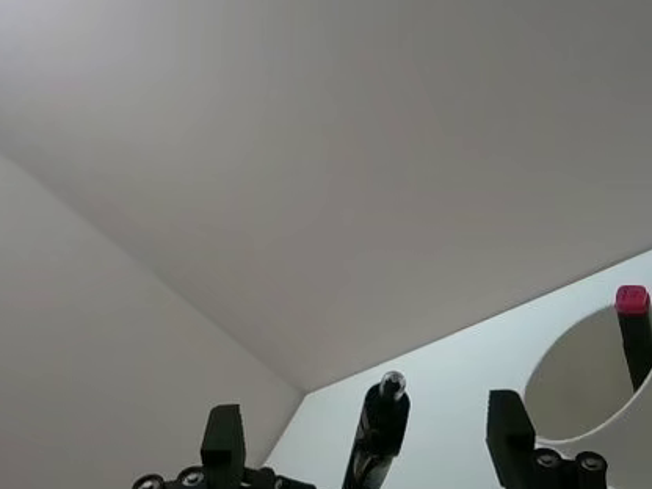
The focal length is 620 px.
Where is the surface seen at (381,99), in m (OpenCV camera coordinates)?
(0.051, -0.133, 0.562)

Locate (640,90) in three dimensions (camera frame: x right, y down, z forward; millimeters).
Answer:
(229, -113, 437)

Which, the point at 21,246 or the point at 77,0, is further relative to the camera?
the point at 21,246

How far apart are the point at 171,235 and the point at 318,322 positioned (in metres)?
0.25

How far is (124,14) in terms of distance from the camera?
2.101 feet

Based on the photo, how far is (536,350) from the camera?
1.865 feet

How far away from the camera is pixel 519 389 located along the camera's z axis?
1.800 feet

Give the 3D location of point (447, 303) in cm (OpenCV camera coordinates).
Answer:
(14.2, 6.9, 71.8)

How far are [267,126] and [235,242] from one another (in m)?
0.23

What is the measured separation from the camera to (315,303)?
2.802ft

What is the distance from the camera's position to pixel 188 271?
976 mm

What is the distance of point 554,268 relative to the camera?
0.60 metres

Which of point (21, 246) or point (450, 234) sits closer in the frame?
point (450, 234)

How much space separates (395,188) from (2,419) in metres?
0.58

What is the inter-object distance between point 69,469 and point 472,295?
56.3 cm

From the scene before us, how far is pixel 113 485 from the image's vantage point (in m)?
0.83

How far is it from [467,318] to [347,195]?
205 mm

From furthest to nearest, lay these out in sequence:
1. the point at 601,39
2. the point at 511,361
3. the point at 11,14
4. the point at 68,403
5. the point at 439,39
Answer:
the point at 68,403 → the point at 11,14 → the point at 511,361 → the point at 439,39 → the point at 601,39

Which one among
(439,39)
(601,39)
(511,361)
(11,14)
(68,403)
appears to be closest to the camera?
(601,39)

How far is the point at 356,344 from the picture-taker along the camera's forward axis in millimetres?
874

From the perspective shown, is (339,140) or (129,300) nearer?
(339,140)

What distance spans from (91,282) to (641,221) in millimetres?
731

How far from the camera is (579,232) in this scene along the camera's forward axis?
55.6cm
